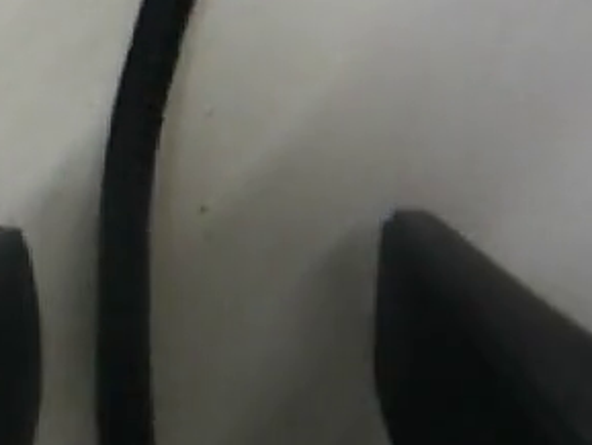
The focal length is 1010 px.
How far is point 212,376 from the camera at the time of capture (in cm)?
14.7

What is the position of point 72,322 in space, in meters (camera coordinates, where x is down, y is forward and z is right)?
(0.015, 0.147, -0.032)

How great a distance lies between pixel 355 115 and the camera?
14.3 cm

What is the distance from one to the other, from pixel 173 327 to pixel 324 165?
0.032 metres

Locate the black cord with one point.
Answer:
(144, 97)

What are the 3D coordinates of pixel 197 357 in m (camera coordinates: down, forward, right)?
(0.019, 0.147, -0.014)

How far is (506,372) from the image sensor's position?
0.093m

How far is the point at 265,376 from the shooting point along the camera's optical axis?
0.483ft

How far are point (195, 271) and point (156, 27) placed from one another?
0.035 metres

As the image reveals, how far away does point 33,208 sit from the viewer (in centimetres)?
14.6

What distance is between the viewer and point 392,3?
0.464 feet

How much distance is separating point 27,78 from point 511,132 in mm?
69

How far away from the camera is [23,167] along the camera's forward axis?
0.478 feet

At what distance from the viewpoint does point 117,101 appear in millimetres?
143
